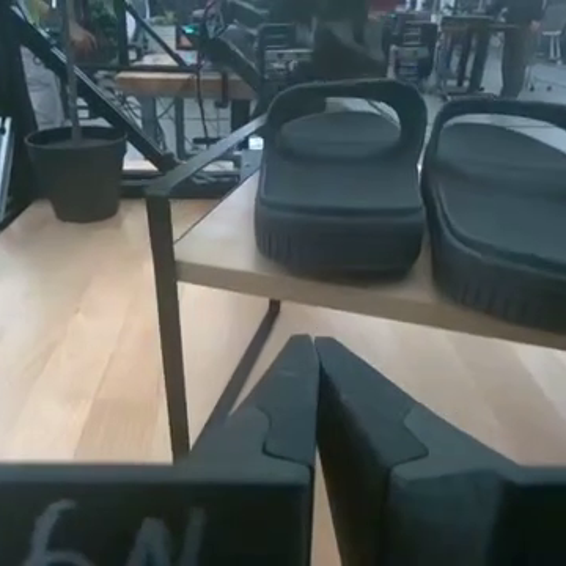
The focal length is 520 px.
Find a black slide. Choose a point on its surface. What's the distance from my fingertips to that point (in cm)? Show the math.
Where the fingertips would meet: pixel (316, 372), depth ≈ 10.9 cm
Black slide: pixel (338, 219), depth ≈ 20.8 cm
Forward = object depth - fingertip depth = 20.8 - 10.9 = 9.9 cm
Right of the fingertips ≈ 1.9 cm
Down from the fingertips ≈ -4.5 cm
Total distance = sqrt(forward^2 + right^2 + down^2) = sqrt(9.9^2 + 1.9^2 + (-4.5)^2) = 11.0 cm
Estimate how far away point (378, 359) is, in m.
0.413
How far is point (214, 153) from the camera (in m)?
0.260
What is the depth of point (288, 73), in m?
0.510
